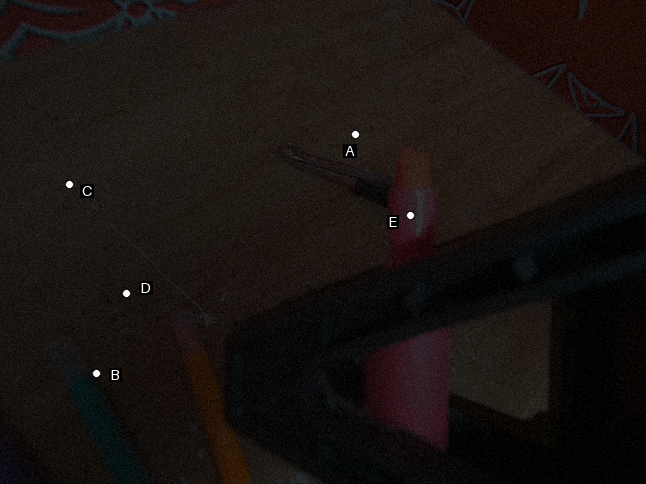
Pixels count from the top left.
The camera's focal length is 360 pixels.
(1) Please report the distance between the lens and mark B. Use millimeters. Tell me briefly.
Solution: Depth: 295 millimeters.
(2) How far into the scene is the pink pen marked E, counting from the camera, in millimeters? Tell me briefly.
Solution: That's 66 millimeters.
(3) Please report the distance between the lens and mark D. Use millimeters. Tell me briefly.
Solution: Roughly 327 millimeters.
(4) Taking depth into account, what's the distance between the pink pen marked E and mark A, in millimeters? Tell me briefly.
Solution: About 384 millimeters, straight-line.
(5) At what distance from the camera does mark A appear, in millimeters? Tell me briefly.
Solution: About 432 millimeters from the camera.
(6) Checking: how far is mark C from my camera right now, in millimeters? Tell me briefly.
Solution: 382 millimeters from the camera.
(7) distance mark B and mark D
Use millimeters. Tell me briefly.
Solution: My estimate is 59 millimeters.
